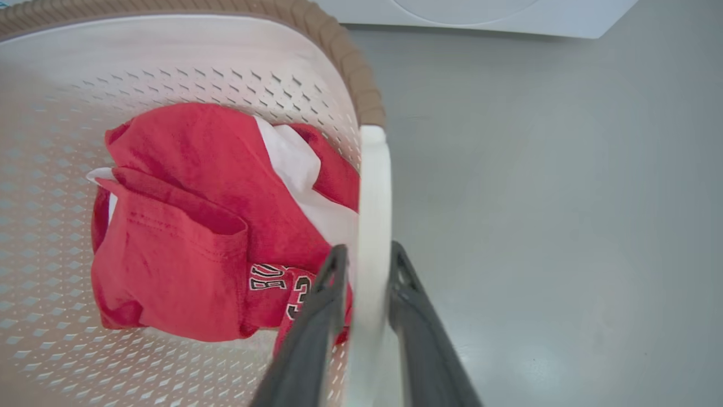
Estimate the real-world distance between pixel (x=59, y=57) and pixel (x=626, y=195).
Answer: Around 404 mm
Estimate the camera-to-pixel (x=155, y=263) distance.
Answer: Around 168 mm
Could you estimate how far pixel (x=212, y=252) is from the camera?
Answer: Around 162 mm
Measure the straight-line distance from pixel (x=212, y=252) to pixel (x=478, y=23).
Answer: Around 229 mm
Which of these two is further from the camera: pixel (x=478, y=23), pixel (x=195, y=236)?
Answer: Pixel (x=478, y=23)
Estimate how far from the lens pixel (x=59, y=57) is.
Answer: Around 135 mm
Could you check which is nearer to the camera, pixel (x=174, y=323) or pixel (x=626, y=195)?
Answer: Pixel (x=174, y=323)
